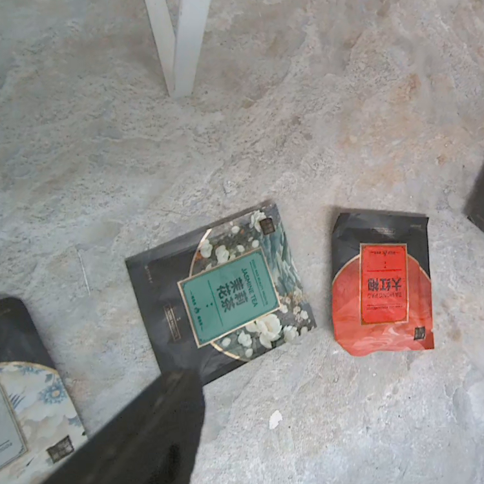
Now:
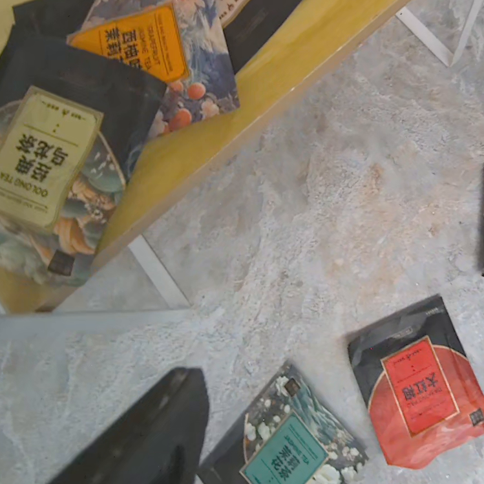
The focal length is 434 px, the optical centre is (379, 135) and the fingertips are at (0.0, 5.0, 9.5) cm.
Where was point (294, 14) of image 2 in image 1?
out of view
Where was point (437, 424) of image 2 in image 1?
[387, 323]
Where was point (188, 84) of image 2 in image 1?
out of view
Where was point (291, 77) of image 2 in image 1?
out of view
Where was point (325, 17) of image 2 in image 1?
out of view
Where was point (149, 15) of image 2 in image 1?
out of view
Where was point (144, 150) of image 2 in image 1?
out of view
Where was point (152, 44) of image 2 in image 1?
out of view
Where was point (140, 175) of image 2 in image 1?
out of view
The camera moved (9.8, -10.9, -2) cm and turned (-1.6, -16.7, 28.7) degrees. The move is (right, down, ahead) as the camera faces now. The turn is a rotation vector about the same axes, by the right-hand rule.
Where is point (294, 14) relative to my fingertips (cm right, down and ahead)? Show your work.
In image 1: out of view, so can't triangulate
Depth by eye ≈ 19.8 cm
Right of the camera ≈ -3.9 cm
Down from the camera ≈ -5.2 cm
Offset = (right, down, depth) - fingertips = (-3.9, -5.2, 19.8) - (0.0, 5.0, 9.5) = (-3.9, -10.2, 10.3) cm
Between the fingers? no
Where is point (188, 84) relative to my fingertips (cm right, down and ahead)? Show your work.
In image 1: out of view, so can't triangulate
Depth by eye ≈ 18.6 cm
Right of the camera = (x - centre x) · depth / focal length = (188 - 379) · 18.6 / 434 = -8.2 cm
Down from the camera = (y - centre y) · depth / focal length = (84 - 135) · 18.6 / 434 = -2.2 cm
Offset = (right, down, depth) - fingertips = (-8.2, -2.2, 18.6) - (0.0, 5.0, 9.5) = (-8.2, -7.2, 9.1) cm
Between the fingers? no
